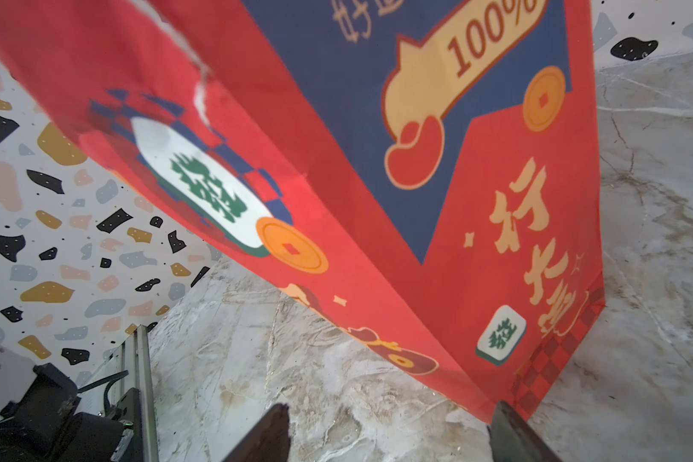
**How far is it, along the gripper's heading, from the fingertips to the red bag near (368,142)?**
About 0.011 m.

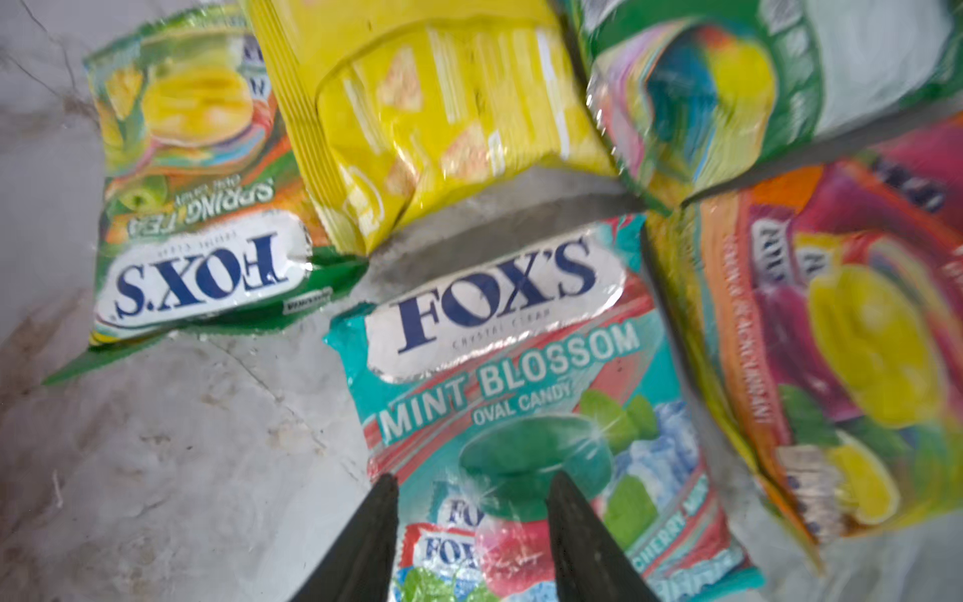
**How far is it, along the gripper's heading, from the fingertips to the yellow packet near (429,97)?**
About 0.075 m.

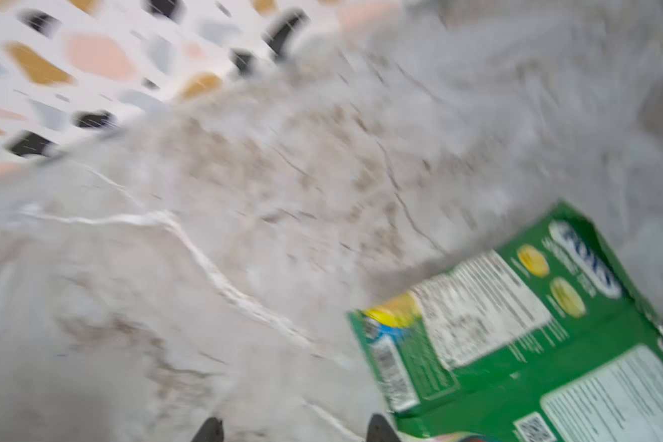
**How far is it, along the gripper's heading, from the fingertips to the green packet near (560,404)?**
About 0.049 m.

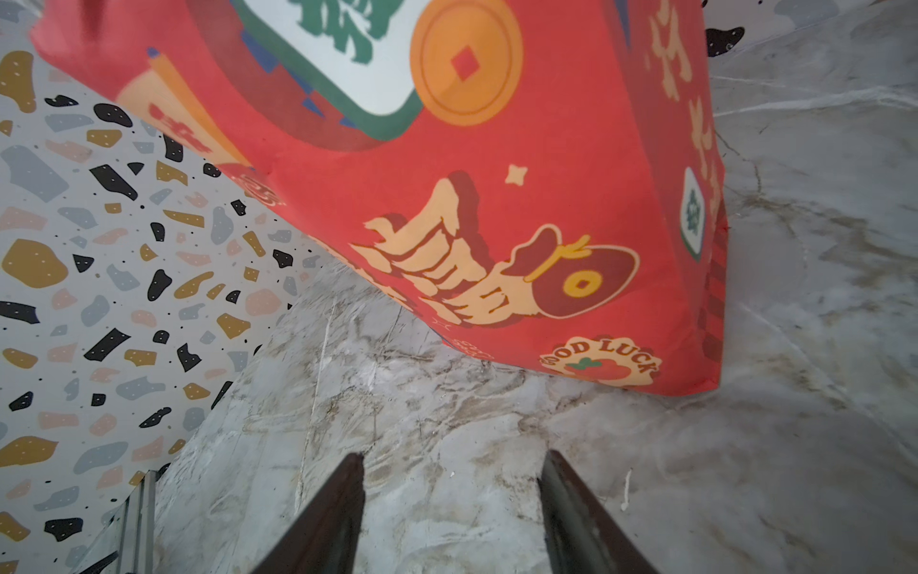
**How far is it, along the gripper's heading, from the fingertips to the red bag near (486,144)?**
About 0.034 m.

